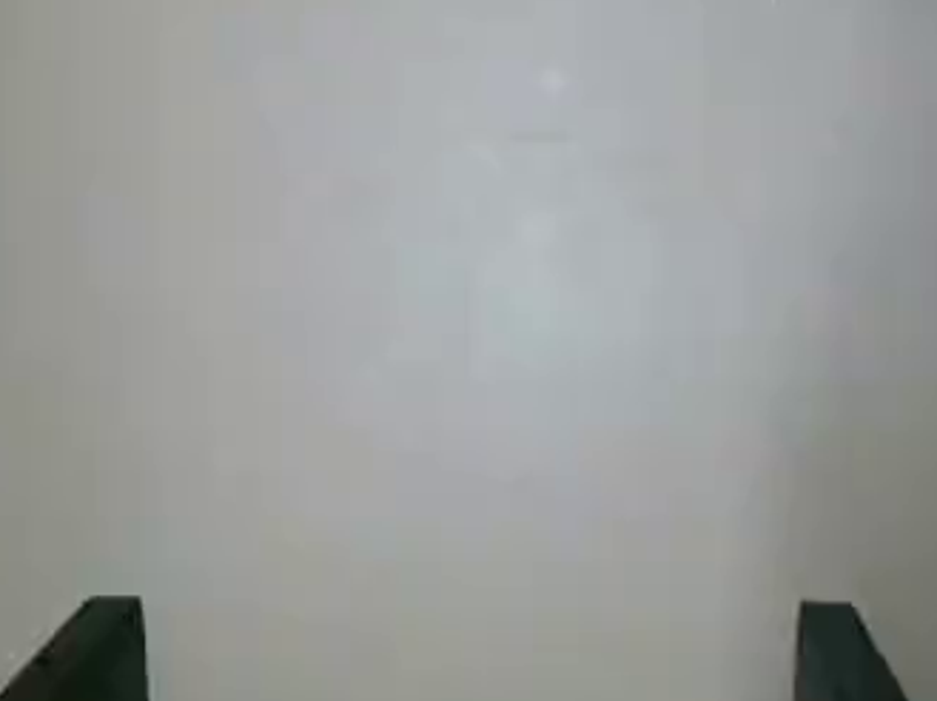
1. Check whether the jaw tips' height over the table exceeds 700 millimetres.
No
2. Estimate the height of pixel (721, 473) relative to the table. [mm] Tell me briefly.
It's 0 millimetres up.
